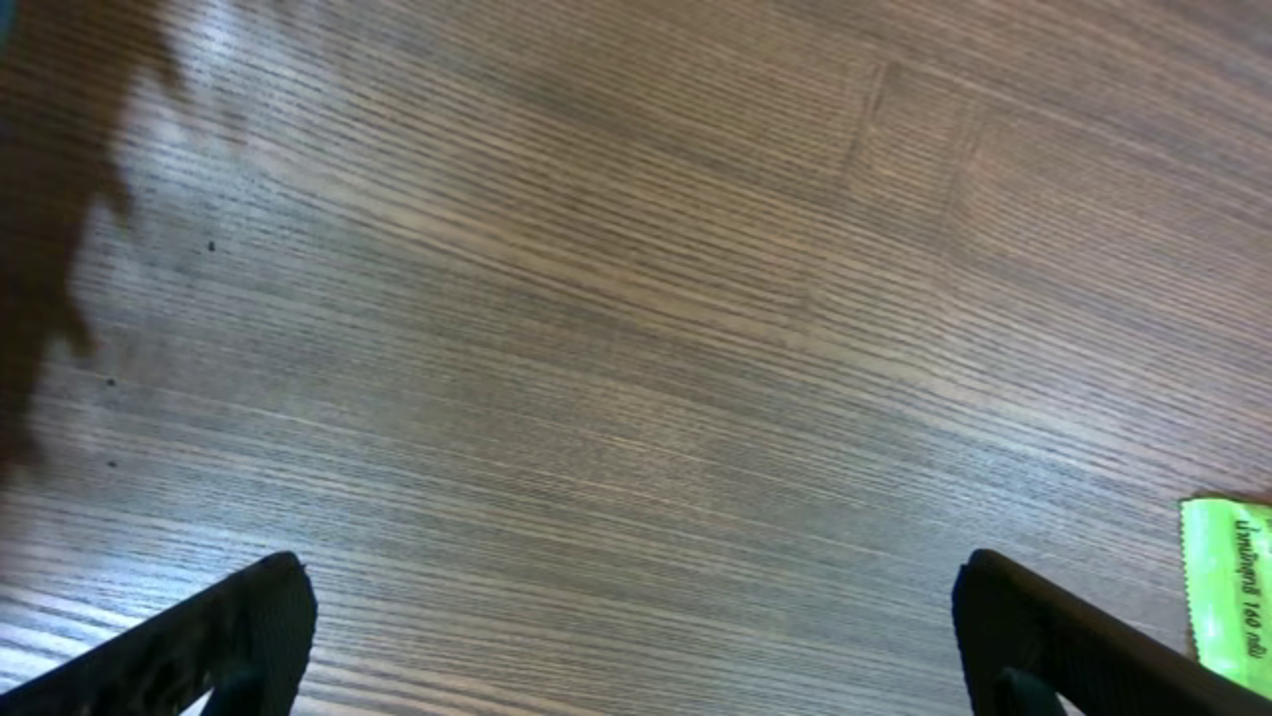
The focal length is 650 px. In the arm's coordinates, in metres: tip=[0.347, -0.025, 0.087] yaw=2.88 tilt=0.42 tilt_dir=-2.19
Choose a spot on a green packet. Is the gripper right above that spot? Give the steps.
Green packet: pixel (1225, 524)
Spot straight below the gripper: (583, 450)
Offset right in the picture: about 0.225 m
Offset up in the picture: about -0.031 m
Picture right, in the arm's axes = (cos(yaw), sin(yaw)) = (cos(2.88), sin(2.88)) = (-0.966, 0.259)
Picture up, in the arm's axes = (-sin(yaw), cos(yaw)) = (-0.259, -0.966)
Move = offset right * picture right + offset up * picture up = 0.225 * (-0.966, 0.259) + (-0.031) * (-0.259, -0.966) = (-0.209, 0.088) m
Target = tip + move = (0.347, -0.025) + (-0.209, 0.088) = (0.138, 0.063) m
Length of the move = sqrt((-0.209)^2 + 0.088^2) = 0.227 m
Lined up (within 0.02 m)? 0.227 >= 0.02, so no
